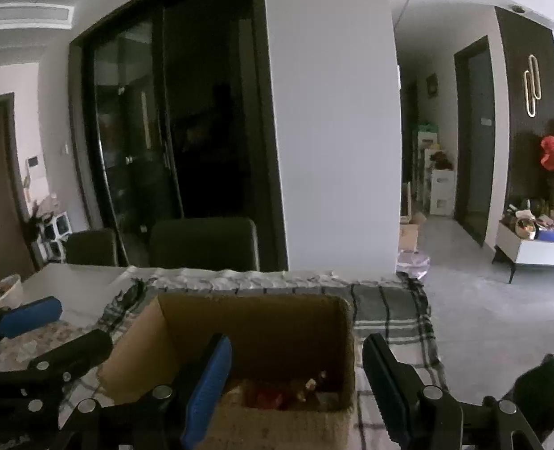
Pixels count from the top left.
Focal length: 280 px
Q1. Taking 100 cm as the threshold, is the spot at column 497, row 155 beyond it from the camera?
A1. yes

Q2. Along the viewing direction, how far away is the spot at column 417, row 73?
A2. 335 cm

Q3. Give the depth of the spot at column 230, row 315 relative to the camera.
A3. 30 cm

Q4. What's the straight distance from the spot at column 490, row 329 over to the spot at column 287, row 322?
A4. 158 cm

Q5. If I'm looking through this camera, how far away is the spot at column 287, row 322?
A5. 29 cm

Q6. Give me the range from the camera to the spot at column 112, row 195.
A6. 179 cm

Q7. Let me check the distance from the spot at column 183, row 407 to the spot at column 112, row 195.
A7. 212 cm

